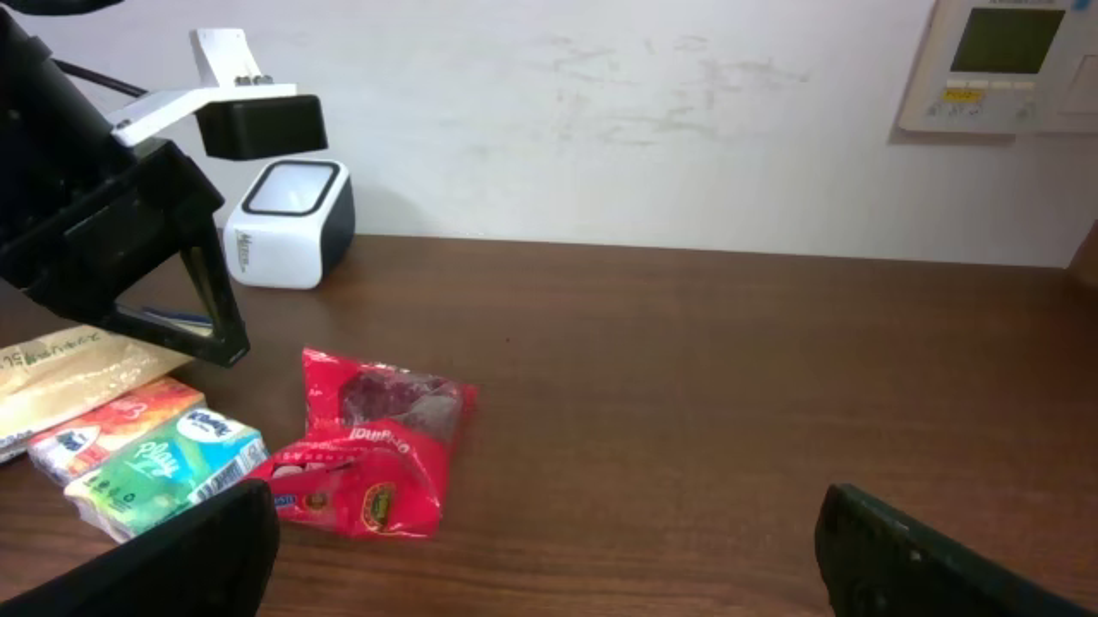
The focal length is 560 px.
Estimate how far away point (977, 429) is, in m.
0.374
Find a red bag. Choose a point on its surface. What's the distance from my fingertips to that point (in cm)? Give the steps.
Where the fingertips would meet: at (542, 510), depth ≈ 9.5 cm
Red bag: at (355, 479), depth ≈ 27.1 cm
Forward = object depth - fingertip depth = 27.1 - 9.5 = 17.6 cm
Right of the fingertips ≈ -9.2 cm
Down from the fingertips ≈ 5.0 cm
Straight-line distance = √(forward² + right² + down²) = √(17.6² + (-9.2)² + 5.0²) = 20.5 cm
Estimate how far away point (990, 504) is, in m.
0.317
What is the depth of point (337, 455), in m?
0.261
